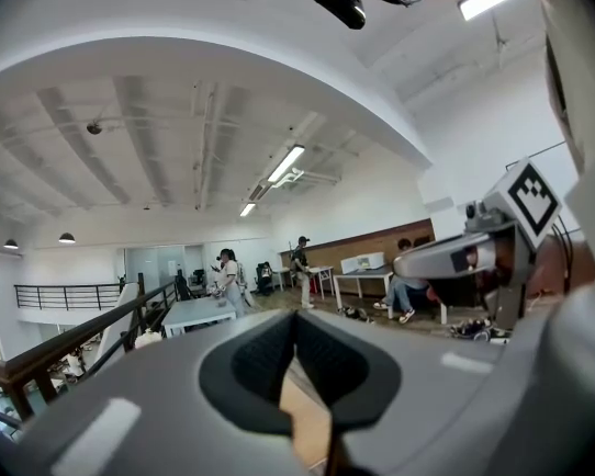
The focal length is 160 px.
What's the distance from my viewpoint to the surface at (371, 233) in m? 3.3
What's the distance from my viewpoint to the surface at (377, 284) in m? 3.3
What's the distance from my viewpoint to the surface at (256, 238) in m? 6.4
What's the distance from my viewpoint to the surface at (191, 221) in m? 5.3
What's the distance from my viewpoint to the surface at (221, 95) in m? 1.6
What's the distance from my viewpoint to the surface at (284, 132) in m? 2.6
